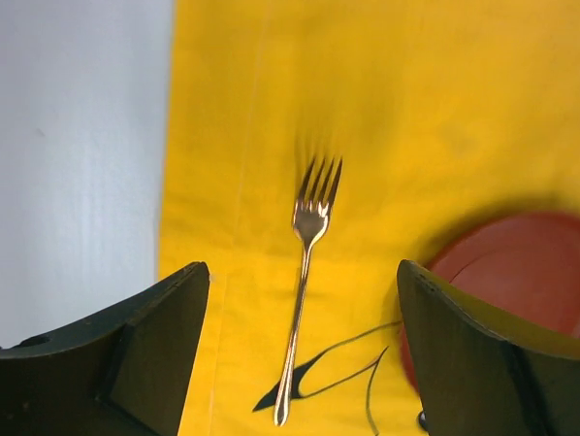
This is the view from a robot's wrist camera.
Find the fork. Give the pixel, then the depth in cm. column 308, row 260, 24.7 cm
distance from camera to the spot at pixel column 290, row 352, in cm? 27.0 cm
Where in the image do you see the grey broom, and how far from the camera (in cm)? grey broom not visible
